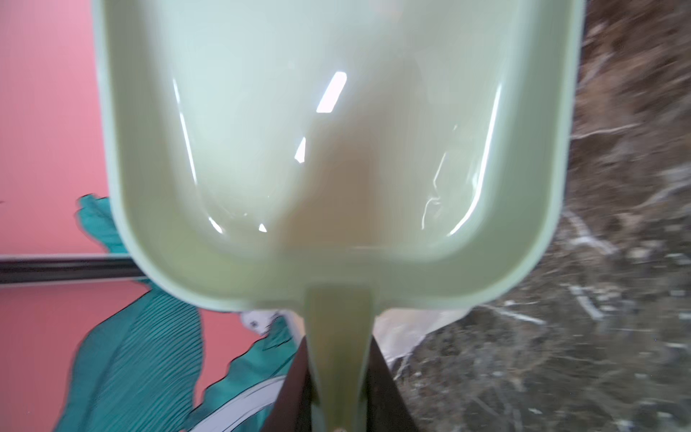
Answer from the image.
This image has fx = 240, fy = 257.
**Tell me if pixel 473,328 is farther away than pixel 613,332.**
yes

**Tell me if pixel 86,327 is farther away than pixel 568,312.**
yes

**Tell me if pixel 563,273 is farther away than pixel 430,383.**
no

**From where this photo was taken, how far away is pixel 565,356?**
301mm

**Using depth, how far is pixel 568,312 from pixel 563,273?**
45mm

